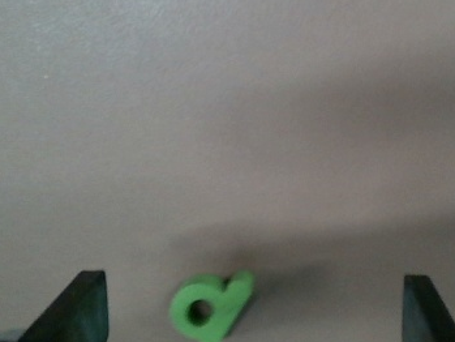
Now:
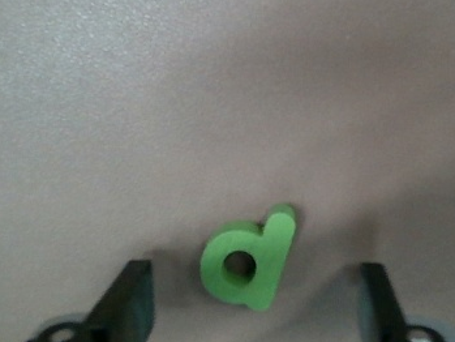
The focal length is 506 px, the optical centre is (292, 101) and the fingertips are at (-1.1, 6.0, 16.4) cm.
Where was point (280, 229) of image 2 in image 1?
[239, 291]
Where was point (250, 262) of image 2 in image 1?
[210, 309]
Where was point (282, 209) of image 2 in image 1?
[244, 275]
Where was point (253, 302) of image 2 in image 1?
[205, 339]
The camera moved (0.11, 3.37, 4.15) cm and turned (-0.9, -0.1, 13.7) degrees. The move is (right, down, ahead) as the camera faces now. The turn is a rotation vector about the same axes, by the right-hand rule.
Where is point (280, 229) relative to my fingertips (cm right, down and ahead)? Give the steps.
Match in image 1: (239, 291)
Lens distortion: small
Without the rotation = (239, 291) rotated by (0.9, 0.1, -13.7) degrees = (285, 289)
Disparity in y = 289 - 229 = 60 px
Pixels from centre = 289 - 101 = 188 px
Depth = (focal length × move down - pixels from centre × move ahead) / disparity = (506 × 3.37 - 188 × 4.15) / 60 = (1705.22 - 780.2) / 60 = 925.02 / 60 = 15.4 cm
Right of the camera = (x - centre x) × depth / focal length = (280 - 292) × 15.4 / 506 = -0.4 cm
Down from the camera = (y - centre y) × depth / focal length = (229 - 101) × 15.4 / 506 = 3.9 cm
From the fingertips = (right, down, depth) - fingertips = (-0.4, 3.9, 15.4) - (-1.1, 6.0, 16.4) = (0.7, -2.1, -1.0) cm
Would closing now pinch that exact spot? no
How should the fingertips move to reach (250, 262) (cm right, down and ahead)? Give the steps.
Match in image 1: (210, 309)
Lens distortion: small
Without the rotation = (210, 309) rotated by (0.9, 0.1, -13.7) degrees = (262, 313)
Disparity in y = 313 - 262 = 51 px
Pixels from centre = 313 - 101 = 212 px
Depth = (focal length × move down - pixels from centre × move ahead) / disparity = (506 × 3.37 - 212 × 4.15) / 51 = (1705.22 - 879.8) / 51 = 825.42 / 51 = 16.2 cm
Right of the camera = (x - centre x) × depth / focal length = (250 - 292) × 16.2 / 506 = -1.3 cm
Down from the camera = (y - centre y) × depth / focal length = (262 - 101) × 16.2 / 506 = 5.2 cm
From the fingertips = (right, down, depth) - fingertips = (-1.3, 5.2, 16.2) - (-1.1, 6.0, 16.4) = (-0.2, -0.8, -0.2) cm
Would closing now pinch that exact spot? yes
